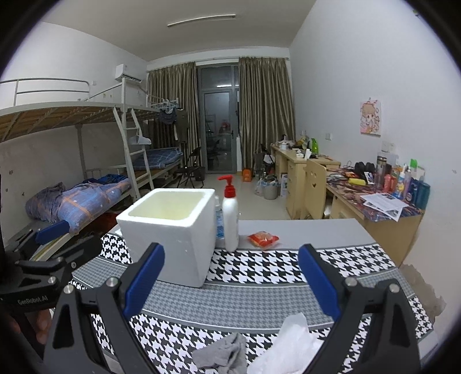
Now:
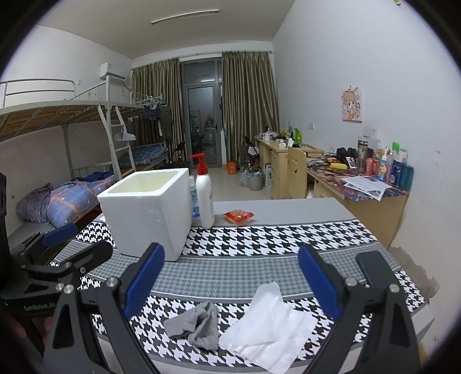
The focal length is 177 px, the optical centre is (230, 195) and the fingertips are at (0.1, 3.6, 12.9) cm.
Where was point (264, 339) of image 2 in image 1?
[290, 368]
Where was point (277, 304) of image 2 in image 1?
[303, 335]
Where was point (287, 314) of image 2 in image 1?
[312, 344]
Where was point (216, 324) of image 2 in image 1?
[244, 354]
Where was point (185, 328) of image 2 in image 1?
[218, 363]
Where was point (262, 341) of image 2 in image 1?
[289, 370]
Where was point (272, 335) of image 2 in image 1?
[297, 364]
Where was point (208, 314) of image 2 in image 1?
[238, 346]
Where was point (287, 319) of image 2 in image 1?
[311, 348]
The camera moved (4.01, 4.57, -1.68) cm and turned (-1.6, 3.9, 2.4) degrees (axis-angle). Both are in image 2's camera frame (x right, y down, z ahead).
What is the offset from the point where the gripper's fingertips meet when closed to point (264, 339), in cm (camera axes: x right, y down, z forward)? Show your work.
In image 1: (290, 368)
Lens distortion: too large to triangulate
Depth by eye ≈ 17.8 cm
Right of the camera ≈ 4.5 cm
Down from the camera ≈ 19.6 cm
From the fingertips = (right, down, depth) - fingertips = (4.5, 19.6, 17.8) - (0.1, 3.6, 12.9) = (4.4, 16.0, 4.9) cm
Between the fingers? no
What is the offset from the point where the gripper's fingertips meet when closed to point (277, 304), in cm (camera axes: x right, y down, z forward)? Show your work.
In image 1: (303, 335)
Lens distortion: too large to triangulate
Depth by eye ≈ 22.8 cm
Right of the camera ≈ 7.1 cm
Down from the camera ≈ 16.8 cm
From the fingertips = (right, down, depth) - fingertips = (7.1, 16.8, 22.8) - (0.1, 3.6, 12.9) = (7.0, 13.2, 9.9) cm
Between the fingers? no
